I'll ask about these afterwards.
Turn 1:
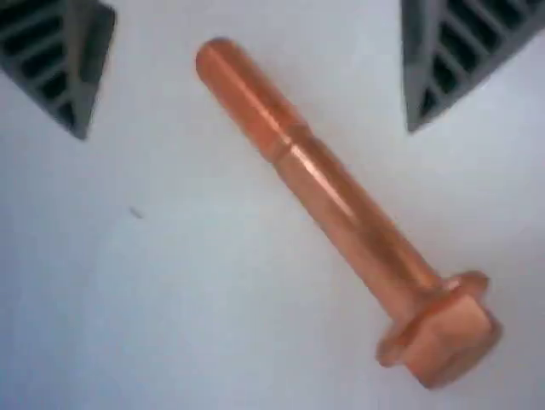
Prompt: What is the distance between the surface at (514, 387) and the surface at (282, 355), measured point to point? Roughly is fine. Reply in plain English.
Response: The actual distance between the surface at (514, 387) and the surface at (282, 355) is close to 11 cm.

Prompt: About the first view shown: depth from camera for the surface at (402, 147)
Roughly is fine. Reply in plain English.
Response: The surface at (402, 147) is at a depth of 15 cm.

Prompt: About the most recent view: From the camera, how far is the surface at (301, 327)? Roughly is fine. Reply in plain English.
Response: The surface at (301, 327) appears at a camera distance of 16 cm.

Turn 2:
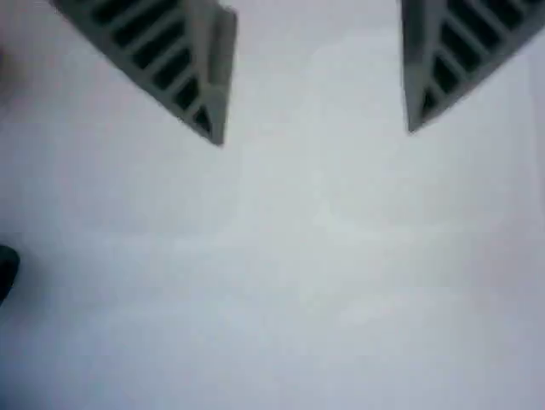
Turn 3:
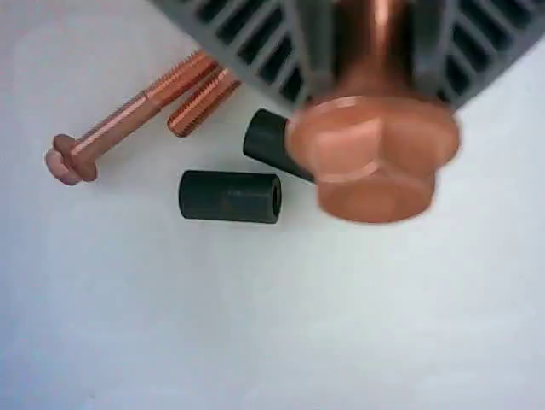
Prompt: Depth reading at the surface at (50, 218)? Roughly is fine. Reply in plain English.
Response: From the viewpoint of this photo, the surface at (50, 218) is 27 cm away.

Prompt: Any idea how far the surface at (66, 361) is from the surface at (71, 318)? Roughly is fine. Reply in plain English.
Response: The surface at (71, 318) lies at a distance from the surface at (66, 361) of about 3 cm.

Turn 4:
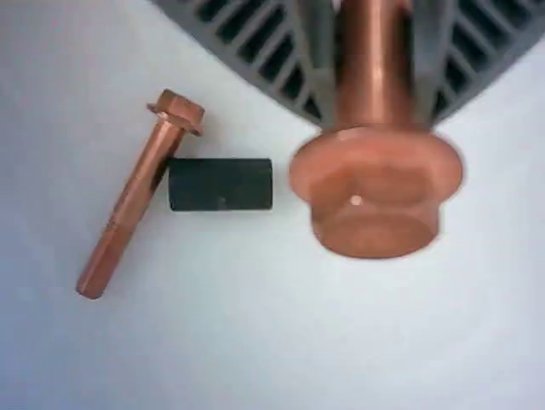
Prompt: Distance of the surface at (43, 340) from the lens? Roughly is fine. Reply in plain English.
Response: The camera sees the surface at (43, 340) at a depth of 30 cm.

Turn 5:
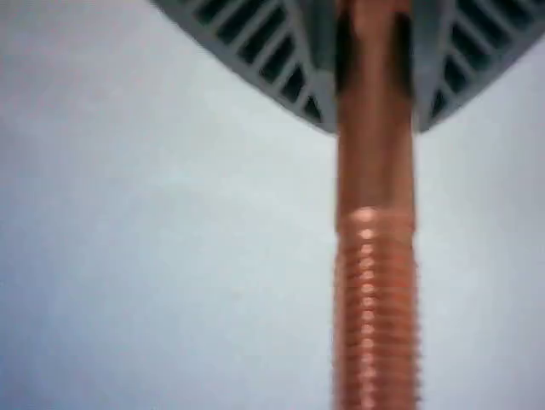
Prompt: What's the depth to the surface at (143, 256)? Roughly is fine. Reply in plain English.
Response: In this image, the depth of the surface at (143, 256) is roughly 20 cm.

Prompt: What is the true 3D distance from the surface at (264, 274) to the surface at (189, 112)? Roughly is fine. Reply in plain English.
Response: Taking depth into account, the surface at (264, 274) and the surface at (189, 112) are 9 cm apart.

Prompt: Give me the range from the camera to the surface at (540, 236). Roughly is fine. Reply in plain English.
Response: In camera coordinates, the surface at (540, 236) has a depth of 20 cm.

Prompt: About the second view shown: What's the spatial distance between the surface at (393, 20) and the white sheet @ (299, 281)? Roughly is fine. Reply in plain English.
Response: Measured point to point, the surface at (393, 20) and the white sheet @ (299, 281) are 15 cm apart.

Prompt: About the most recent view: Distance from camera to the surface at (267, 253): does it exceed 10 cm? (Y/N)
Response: Y

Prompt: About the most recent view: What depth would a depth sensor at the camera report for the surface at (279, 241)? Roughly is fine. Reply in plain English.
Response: The depth at the surface at (279, 241) is 20 cm.

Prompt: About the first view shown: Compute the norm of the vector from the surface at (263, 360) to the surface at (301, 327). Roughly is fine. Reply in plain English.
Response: The actual distance between the surface at (263, 360) and the surface at (301, 327) is close to 2 cm.

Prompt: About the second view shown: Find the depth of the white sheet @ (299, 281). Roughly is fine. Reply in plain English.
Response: The range from the camera to the white sheet @ (299, 281) is 21 cm.

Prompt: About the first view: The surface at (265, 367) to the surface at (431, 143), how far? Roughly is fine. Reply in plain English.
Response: The real-world distance between the surface at (265, 367) and the surface at (431, 143) is approximately 11 cm.

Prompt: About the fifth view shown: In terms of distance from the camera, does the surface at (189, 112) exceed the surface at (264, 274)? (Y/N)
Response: N

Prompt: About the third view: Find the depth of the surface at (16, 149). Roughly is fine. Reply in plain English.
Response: The z-distance from the camera to the surface at (16, 149) is 27 cm.

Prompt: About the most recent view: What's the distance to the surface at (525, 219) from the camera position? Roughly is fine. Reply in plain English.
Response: Along the camera's viewing axis, the surface at (525, 219) is 19 cm out.

